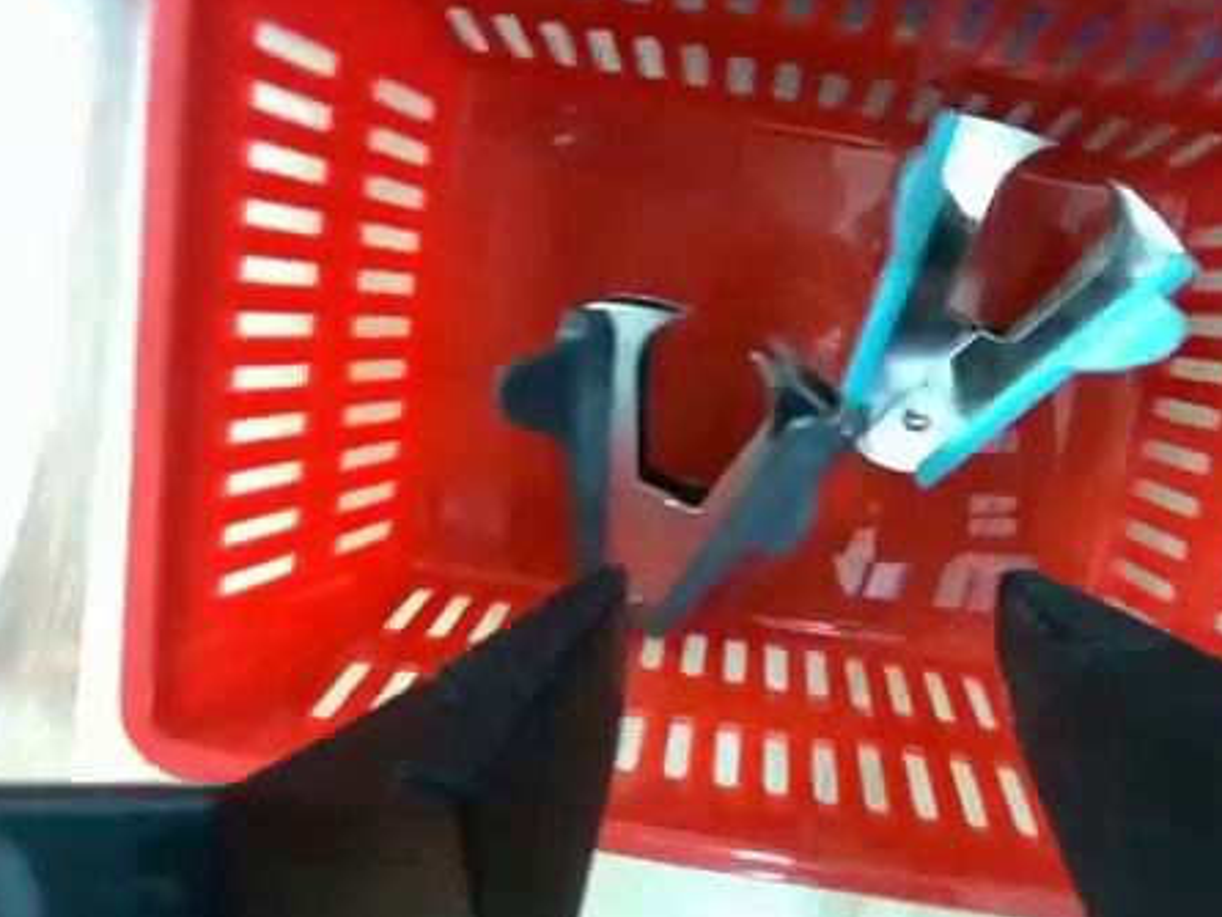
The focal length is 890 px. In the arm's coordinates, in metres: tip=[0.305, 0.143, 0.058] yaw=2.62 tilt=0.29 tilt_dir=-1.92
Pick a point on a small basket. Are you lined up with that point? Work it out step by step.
Small basket: at (264, 382)
Spot straight below the gripper: (808, 550)
Offset right in the image ≈ -0.082 m
Offset up in the image ≈ 0.032 m
Image right, in the arm's axes = (cos(yaw), sin(yaw)) = (cos(2.62), sin(2.62)) = (-0.867, 0.498)
Image up, in the arm's axes = (-sin(yaw), cos(yaw)) = (-0.498, -0.867)
Move = offset right × image right + offset up × image up = -0.082 × (-0.867, 0.498) + 0.032 × (-0.498, -0.867) = (0.055, -0.069) m
Target = tip + move = (0.305, 0.143) + (0.055, -0.069) = (0.360, 0.074) m
Distance to move = √(0.055² + (-0.069)²) = 0.088 m
Lined up (within 0.02 m)? 0.088 ≥ 0.02, so no
